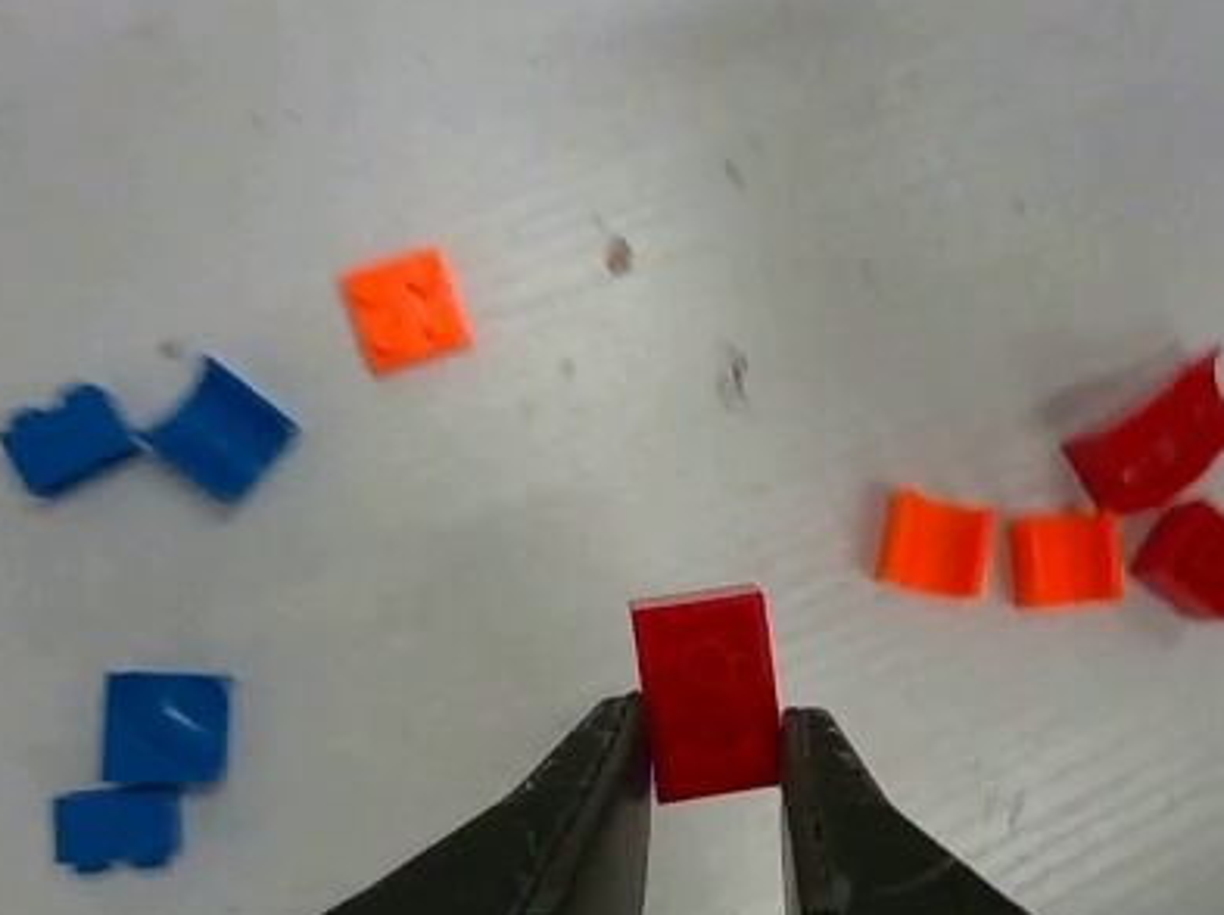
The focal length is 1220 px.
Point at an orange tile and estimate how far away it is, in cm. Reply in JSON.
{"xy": [406, 309], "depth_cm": 19.0}
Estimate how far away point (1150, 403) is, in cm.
20.7
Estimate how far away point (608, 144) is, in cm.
19.9
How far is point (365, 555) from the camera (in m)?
0.19
